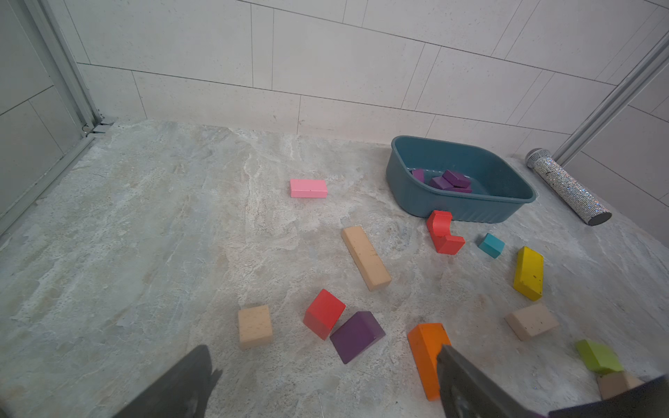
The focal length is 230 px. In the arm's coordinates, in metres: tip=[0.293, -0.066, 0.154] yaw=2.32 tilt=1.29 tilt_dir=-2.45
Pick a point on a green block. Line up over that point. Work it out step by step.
Green block: at (600, 359)
Where the gripper would land: (296, 414)
Gap right in the picture ~ 0.342 m
Gap up in the picture ~ 0.052 m
Picture right, in the arm's axes = (cos(yaw), sin(yaw)) = (cos(2.32), sin(2.32)) = (-0.681, 0.732)
Picture up, in the arm's axes = (-sin(yaw), cos(yaw)) = (-0.732, -0.681)
Move = gap right * picture right + gap up * picture up = 0.342 * (-0.681, 0.732) + 0.052 * (-0.732, -0.681) = (-0.271, 0.215) m
New position = tip + move = (0.293, -0.066) + (-0.271, 0.215) = (0.022, 0.149) m
Distance to move = sqrt((-0.271)**2 + 0.215**2) = 0.346 m
Already lined up (within 0.02 m)? 0.346 >= 0.02, so no
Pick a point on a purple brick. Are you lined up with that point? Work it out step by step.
Purple brick: at (361, 331)
Where the gripper would land: (296, 414)
Gap right in the picture ~ 0.055 m
Gap up in the picture ~ 0.058 m
Picture right, in the arm's axes = (cos(yaw), sin(yaw)) = (cos(2.32), sin(2.32)) = (-0.681, 0.732)
Picture up, in the arm's axes = (-sin(yaw), cos(yaw)) = (-0.732, -0.681)
Move = gap right * picture right + gap up * picture up = 0.055 * (-0.681, 0.732) + 0.058 * (-0.732, -0.681) = (-0.080, 0.001) m
New position = tip + move = (0.293, -0.066) + (-0.080, 0.001) = (0.213, -0.065) m
Distance to move = sqrt((-0.080)**2 + 0.001**2) = 0.080 m
Lined up (within 0.02 m)? 0.080 >= 0.02, so no
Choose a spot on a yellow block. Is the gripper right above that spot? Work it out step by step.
Yellow block: at (528, 283)
Where the gripper would land: (296, 414)
Gap right in the picture ~ 0.308 m
Gap up in the picture ~ 0.139 m
Picture right, in the arm's axes = (cos(yaw), sin(yaw)) = (cos(2.32), sin(2.32)) = (-0.681, 0.732)
Picture up, in the arm's axes = (-sin(yaw), cos(yaw)) = (-0.732, -0.681)
Move = gap right * picture right + gap up * picture up = 0.308 * (-0.681, 0.732) + 0.139 * (-0.732, -0.681) = (-0.311, 0.131) m
New position = tip + move = (0.293, -0.066) + (-0.311, 0.131) = (-0.018, 0.065) m
Distance to move = sqrt((-0.311)**2 + 0.131**2) = 0.337 m
Lined up (within 0.02 m)? 0.337 >= 0.02, so no
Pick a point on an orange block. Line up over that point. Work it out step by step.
Orange block: at (428, 335)
Where the gripper would land: (296, 414)
Gap right in the picture ~ 0.127 m
Gap up in the picture ~ 0.058 m
Picture right, in the arm's axes = (cos(yaw), sin(yaw)) = (cos(2.32), sin(2.32)) = (-0.681, 0.732)
Picture up, in the arm's axes = (-sin(yaw), cos(yaw)) = (-0.732, -0.681)
Move = gap right * picture right + gap up * picture up = 0.127 * (-0.681, 0.732) + 0.058 * (-0.732, -0.681) = (-0.129, 0.053) m
New position = tip + move = (0.293, -0.066) + (-0.129, 0.053) = (0.164, -0.013) m
Distance to move = sqrt((-0.129)**2 + 0.053**2) = 0.139 m
Already lined up (within 0.02 m)? 0.139 >= 0.02, so no
